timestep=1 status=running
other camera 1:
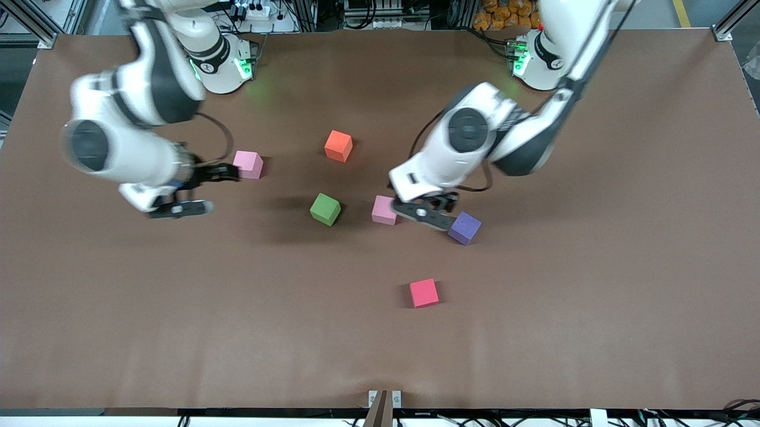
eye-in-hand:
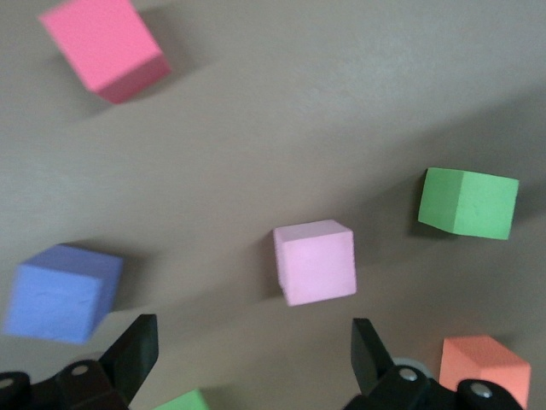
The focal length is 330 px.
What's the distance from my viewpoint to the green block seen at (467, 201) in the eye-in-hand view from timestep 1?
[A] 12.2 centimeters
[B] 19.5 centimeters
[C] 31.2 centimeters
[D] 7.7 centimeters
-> C
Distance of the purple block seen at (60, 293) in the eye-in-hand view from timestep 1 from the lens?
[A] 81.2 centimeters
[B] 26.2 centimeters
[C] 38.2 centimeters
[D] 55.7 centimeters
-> B
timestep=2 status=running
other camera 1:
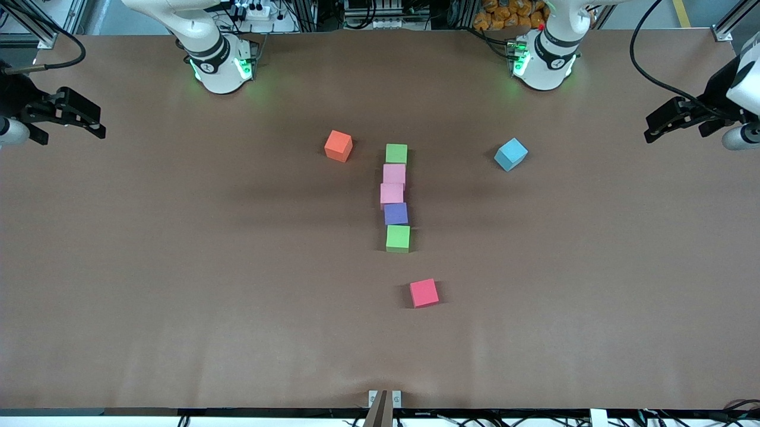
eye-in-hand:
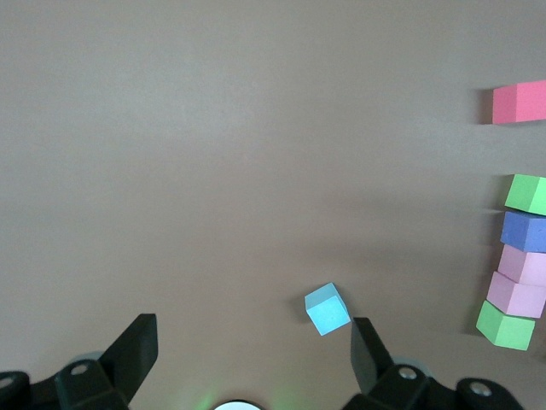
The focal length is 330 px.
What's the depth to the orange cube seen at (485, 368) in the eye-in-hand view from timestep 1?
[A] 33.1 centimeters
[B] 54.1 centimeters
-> A
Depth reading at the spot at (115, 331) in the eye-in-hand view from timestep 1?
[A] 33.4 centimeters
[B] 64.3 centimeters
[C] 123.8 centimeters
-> A
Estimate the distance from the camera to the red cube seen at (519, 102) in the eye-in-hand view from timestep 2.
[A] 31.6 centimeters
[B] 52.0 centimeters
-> B
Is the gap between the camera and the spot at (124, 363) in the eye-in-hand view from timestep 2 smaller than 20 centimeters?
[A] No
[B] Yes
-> B
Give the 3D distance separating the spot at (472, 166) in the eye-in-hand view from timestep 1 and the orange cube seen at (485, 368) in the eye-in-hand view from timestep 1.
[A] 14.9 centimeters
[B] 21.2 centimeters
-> B
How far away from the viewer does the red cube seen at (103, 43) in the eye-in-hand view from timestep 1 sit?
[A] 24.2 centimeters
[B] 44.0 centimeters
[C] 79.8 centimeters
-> A
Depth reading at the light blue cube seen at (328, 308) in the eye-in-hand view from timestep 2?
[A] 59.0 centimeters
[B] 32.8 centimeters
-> A
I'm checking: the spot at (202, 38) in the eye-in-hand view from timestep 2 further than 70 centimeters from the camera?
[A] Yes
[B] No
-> B
